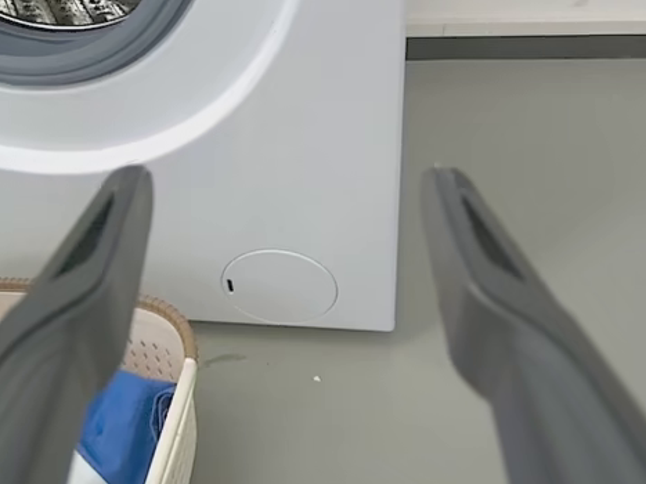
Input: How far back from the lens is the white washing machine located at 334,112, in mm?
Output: 517 millimeters
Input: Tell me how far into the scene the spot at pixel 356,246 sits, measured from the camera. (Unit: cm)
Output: 62.4 centimeters
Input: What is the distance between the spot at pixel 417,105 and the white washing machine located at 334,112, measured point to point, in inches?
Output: 21.8 inches
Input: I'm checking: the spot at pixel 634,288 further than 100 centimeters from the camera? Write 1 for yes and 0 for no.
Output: 0
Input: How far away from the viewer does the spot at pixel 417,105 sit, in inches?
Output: 41.1 inches
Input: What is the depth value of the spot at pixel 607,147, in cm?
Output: 95.1 centimeters
